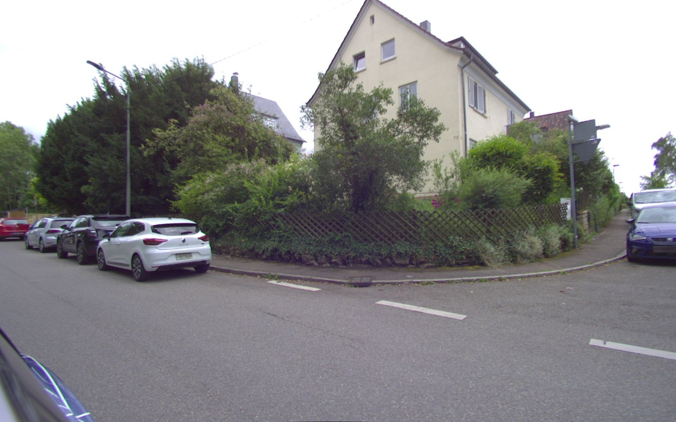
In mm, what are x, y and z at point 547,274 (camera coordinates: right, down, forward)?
(4729, 1389, 7730)

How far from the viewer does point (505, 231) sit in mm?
9273

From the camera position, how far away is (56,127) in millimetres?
19876

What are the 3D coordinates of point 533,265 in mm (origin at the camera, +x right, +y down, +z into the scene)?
(4914, 1327, 8602)

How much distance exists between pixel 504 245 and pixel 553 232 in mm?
1938

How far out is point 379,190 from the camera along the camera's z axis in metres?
9.68

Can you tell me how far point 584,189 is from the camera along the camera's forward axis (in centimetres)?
1422

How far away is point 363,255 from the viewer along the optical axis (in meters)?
8.85

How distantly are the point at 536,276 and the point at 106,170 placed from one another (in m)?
18.3

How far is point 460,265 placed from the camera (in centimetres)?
878

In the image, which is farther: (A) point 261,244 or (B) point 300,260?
(A) point 261,244

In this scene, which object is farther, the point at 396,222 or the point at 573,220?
the point at 573,220

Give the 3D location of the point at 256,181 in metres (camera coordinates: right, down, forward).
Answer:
(-2.55, -0.91, 11.75)

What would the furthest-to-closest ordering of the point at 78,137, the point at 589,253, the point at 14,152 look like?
the point at 14,152 > the point at 78,137 > the point at 589,253

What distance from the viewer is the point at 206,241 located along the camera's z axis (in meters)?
8.87

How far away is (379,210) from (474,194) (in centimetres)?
289

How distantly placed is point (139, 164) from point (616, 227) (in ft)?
79.1

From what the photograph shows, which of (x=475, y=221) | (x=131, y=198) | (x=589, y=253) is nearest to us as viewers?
(x=475, y=221)

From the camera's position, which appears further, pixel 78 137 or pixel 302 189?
pixel 78 137

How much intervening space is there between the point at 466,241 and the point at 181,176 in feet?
45.8

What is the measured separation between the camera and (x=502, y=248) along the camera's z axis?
8.95m

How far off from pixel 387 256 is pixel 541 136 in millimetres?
9994

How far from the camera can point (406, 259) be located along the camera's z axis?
885cm
